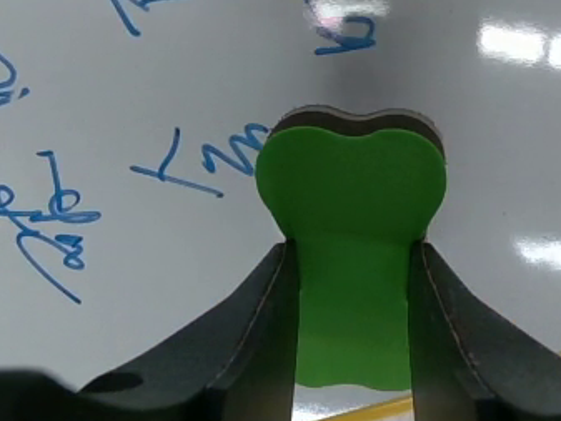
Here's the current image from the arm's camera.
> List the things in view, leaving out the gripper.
Whiteboard, blue handwriting, green eraser, part of a yellow object
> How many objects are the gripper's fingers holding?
Just one
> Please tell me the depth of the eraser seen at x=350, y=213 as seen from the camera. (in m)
0.144 meters
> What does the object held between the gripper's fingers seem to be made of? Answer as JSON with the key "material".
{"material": "foam"}
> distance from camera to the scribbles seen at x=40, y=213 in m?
0.232 meters
